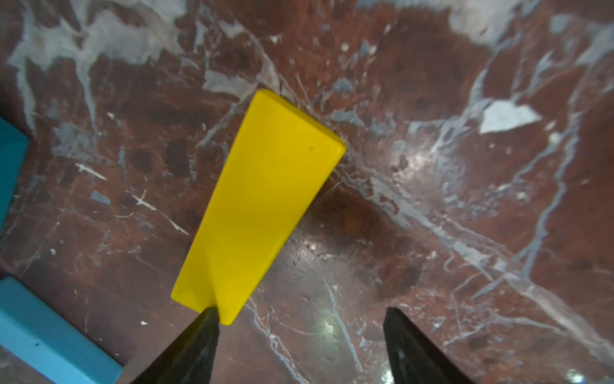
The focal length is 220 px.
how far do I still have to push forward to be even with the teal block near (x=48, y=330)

About 1.5 centimetres.

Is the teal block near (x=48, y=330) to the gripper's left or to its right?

Left for the teal block near (x=48, y=330).

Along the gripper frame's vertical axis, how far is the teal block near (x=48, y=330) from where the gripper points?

It's 3.5 centimetres down in the gripper's frame.

